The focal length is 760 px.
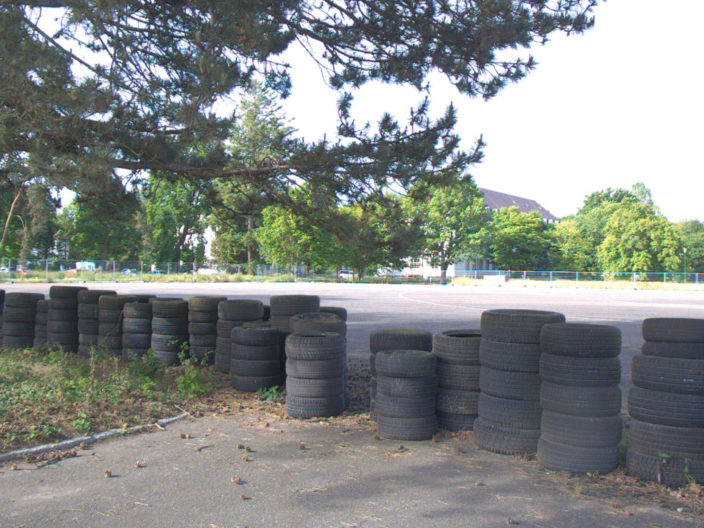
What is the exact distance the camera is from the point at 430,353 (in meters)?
7.21

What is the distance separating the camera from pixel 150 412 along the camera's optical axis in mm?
7667

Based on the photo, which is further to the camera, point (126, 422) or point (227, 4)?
point (126, 422)

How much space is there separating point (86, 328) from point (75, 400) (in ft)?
18.7

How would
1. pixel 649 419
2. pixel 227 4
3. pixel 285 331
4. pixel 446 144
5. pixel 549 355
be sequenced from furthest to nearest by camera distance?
pixel 446 144
pixel 285 331
pixel 549 355
pixel 649 419
pixel 227 4

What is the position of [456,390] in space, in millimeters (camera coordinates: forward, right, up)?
(7125, 975, -1127)

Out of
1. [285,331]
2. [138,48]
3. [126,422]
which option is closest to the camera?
[138,48]

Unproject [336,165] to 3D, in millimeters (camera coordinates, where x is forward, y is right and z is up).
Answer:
(10063, -203, 1241)

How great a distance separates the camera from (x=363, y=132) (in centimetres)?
1106

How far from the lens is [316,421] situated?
311 inches

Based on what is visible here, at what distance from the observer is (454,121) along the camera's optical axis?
11224mm

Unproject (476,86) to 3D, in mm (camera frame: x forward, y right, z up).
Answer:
(9261, 1518, 2052)

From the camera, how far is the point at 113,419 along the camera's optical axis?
7.19 metres

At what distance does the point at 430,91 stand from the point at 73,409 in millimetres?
5109

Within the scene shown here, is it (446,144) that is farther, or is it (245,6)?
(446,144)

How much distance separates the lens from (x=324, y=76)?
34.8 feet

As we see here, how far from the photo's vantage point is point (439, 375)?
23.4ft

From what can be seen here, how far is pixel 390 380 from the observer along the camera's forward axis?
6979 mm

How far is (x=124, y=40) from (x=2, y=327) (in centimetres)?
1124

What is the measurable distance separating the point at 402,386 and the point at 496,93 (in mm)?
3986

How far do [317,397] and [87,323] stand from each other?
6329 mm

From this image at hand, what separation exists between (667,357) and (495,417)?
1.58 m

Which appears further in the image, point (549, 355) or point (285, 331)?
point (285, 331)
